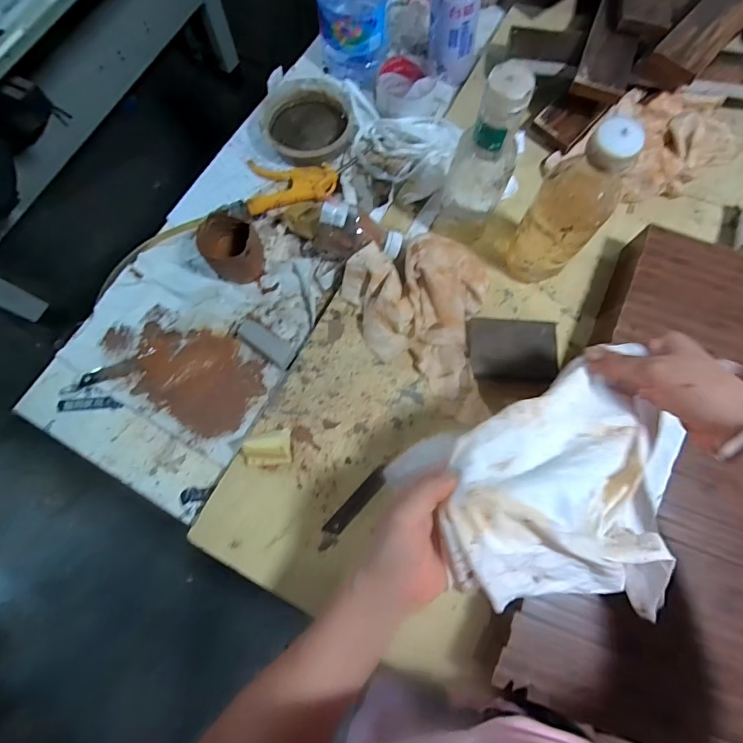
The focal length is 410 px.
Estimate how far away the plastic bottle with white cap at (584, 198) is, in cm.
43.0
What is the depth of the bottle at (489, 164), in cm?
44.2
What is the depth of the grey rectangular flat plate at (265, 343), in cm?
48.9
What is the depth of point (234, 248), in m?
0.467
